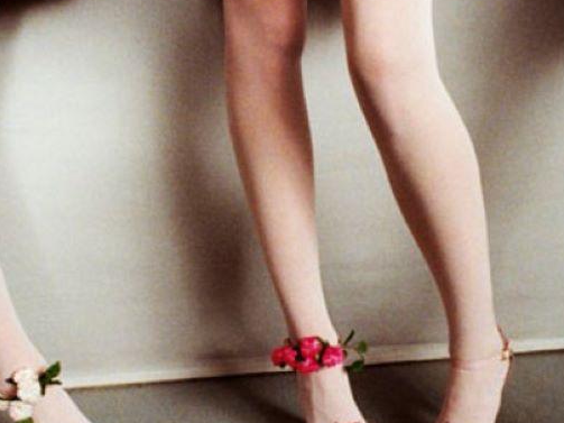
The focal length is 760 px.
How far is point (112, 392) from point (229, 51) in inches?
24.0

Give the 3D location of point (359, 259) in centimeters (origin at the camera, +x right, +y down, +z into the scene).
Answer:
(12, 8, 120)

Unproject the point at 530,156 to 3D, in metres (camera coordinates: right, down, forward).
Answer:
(0.38, -0.08, 1.18)

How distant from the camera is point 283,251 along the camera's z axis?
3.11 ft

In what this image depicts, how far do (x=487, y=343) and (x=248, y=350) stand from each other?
441 mm

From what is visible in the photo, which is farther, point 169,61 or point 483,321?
point 169,61

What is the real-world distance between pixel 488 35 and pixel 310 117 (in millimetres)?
282

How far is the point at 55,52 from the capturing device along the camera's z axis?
1.10 meters

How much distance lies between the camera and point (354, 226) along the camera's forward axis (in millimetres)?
1186

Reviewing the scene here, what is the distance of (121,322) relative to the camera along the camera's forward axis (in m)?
1.22

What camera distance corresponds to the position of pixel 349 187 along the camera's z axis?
3.84 ft

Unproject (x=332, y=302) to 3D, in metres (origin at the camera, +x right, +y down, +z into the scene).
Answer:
(0.08, 0.15, 1.23)

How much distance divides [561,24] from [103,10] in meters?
0.65

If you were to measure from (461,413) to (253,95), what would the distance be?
48cm

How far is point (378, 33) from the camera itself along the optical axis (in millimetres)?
798

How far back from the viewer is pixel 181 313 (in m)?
1.22

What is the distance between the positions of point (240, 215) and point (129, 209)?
168 millimetres

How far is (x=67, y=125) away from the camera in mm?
1129

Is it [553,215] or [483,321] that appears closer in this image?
[483,321]

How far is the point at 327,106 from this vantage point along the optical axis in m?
1.13

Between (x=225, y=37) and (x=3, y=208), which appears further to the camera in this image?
(x=3, y=208)
